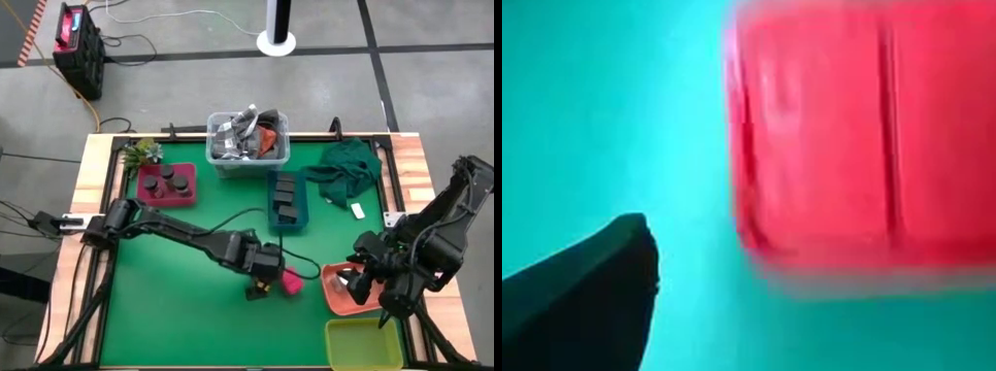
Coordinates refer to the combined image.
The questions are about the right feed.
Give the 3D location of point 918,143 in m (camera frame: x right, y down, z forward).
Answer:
(0.026, -0.006, 0.094)

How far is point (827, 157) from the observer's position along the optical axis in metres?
0.097

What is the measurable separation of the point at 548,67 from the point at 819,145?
12.3 cm

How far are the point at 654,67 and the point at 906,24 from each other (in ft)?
0.359

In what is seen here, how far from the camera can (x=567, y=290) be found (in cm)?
8.1

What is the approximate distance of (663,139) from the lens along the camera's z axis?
190 mm

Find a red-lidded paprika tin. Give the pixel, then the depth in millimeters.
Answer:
(936, 116), 93 millimeters

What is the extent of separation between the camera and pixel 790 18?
0.315 feet

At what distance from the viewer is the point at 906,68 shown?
9.3 centimetres

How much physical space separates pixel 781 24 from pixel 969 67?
29mm

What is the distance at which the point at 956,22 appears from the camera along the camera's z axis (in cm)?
9.0

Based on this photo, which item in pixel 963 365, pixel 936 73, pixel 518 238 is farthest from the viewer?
pixel 518 238

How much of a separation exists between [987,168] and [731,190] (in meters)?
0.104

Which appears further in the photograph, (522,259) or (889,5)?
(522,259)

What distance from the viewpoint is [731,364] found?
0.194 metres

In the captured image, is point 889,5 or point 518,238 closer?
point 889,5

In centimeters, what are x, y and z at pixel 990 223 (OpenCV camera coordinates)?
(3.7, 0.6, 9.3)

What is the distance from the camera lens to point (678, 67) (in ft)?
0.614
